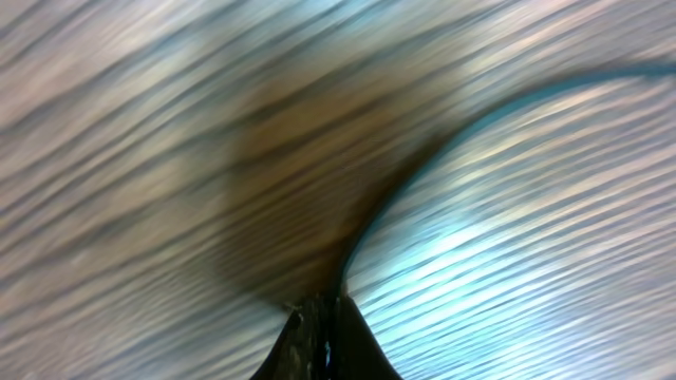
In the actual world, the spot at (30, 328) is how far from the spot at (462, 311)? ~12.4 centimetres
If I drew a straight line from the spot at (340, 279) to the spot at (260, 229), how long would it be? The distance is about 2.6 centimetres.
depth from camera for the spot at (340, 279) Somewhere near 9.5 centimetres.
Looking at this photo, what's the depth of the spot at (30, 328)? I'd say 9.7 centimetres.
